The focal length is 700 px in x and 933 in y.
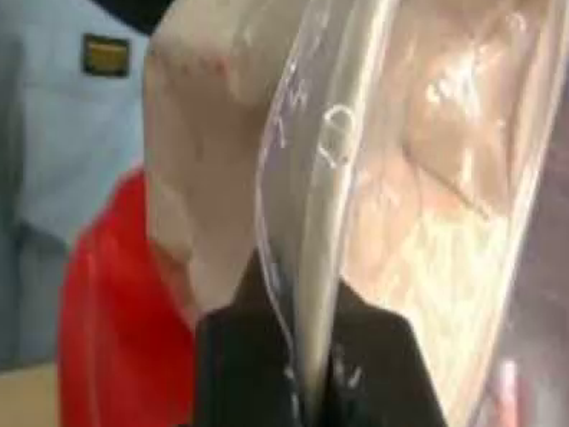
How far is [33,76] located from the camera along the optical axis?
678 millimetres

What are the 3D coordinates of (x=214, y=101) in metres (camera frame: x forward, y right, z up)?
(0.149, -0.015, 0.018)

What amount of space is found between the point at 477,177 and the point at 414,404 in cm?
8.8

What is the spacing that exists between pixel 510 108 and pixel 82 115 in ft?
1.86

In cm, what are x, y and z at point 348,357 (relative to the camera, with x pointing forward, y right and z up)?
(12.0, 1.1, -1.9)

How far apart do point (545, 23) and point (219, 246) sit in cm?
9.5

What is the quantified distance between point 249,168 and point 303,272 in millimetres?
32

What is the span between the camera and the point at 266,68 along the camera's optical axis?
0.14 m

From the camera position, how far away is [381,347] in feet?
0.40

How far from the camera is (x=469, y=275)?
0.19m

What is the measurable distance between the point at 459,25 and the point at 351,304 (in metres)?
0.07

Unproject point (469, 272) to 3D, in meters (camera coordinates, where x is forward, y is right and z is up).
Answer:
(0.189, 0.048, -0.012)

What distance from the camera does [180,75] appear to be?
0.505ft

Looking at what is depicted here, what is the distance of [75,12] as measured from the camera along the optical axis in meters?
0.67

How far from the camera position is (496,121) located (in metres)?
0.19

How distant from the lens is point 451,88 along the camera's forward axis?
0.594 feet

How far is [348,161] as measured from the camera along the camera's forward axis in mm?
121
